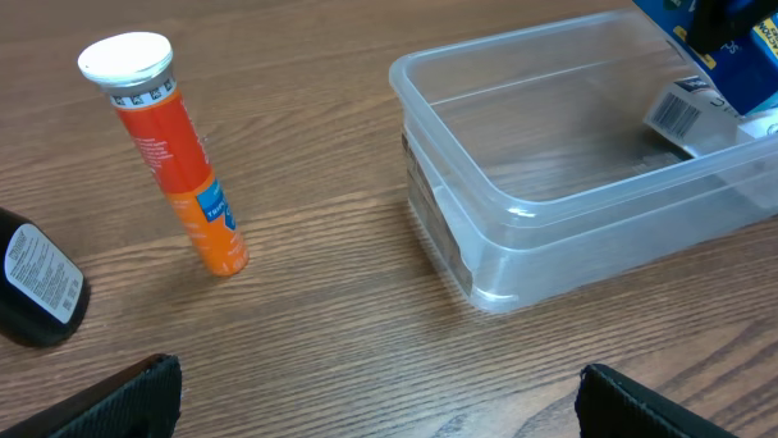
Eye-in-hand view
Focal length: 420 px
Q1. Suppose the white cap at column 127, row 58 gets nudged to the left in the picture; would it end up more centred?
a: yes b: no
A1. b

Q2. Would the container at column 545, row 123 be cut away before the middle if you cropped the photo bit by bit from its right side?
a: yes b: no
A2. a

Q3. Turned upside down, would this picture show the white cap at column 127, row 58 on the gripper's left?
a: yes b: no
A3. b

